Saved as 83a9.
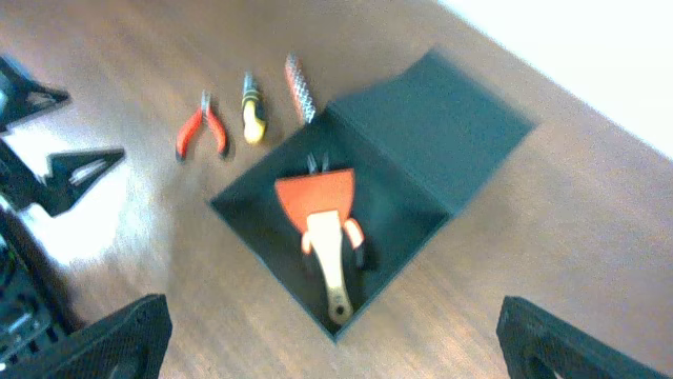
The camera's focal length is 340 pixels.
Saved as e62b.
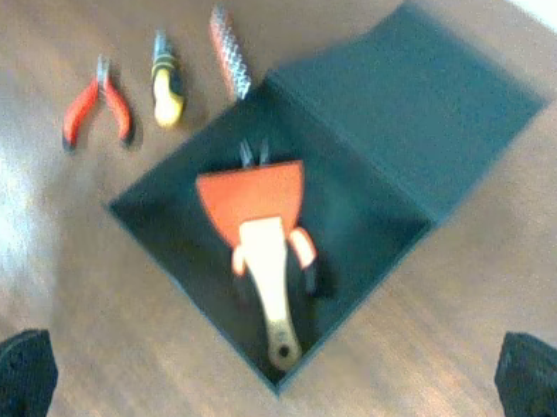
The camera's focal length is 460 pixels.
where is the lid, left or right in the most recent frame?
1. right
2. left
1.
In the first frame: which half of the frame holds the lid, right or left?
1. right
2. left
1.
